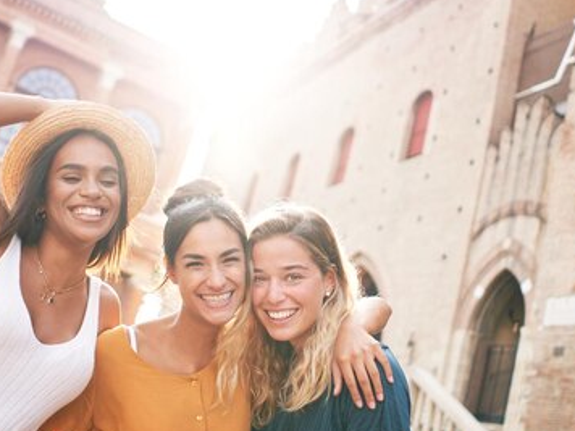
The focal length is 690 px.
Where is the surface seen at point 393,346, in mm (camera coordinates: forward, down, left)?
(15144, 2847, -2290)

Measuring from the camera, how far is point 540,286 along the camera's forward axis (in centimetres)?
1152

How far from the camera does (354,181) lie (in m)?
18.5

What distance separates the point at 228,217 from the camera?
233 cm

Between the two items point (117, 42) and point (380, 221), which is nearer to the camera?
point (380, 221)

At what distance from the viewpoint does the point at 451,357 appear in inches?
532

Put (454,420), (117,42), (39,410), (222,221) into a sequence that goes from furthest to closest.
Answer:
(117,42) → (454,420) → (222,221) → (39,410)

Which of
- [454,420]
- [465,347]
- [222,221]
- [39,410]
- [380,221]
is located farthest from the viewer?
[380,221]

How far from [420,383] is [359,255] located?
6762 mm

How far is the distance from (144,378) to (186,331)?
0.22m

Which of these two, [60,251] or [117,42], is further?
[117,42]

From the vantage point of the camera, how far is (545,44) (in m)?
14.7

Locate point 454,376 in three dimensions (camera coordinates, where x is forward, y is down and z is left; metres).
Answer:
(13.28, 3.07, -3.16)

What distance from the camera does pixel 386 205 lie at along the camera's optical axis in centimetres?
1685

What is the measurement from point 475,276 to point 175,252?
38.9ft

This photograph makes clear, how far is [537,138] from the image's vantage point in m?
13.2

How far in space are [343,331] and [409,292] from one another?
13175 mm

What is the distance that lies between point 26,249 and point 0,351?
0.35 m

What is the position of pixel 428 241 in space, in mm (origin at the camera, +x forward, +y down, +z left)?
(15040, 558, -3027)

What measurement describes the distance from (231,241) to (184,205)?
0.22 m

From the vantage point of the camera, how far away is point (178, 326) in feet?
7.54

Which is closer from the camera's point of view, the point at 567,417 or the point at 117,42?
the point at 567,417

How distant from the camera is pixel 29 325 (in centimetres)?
193
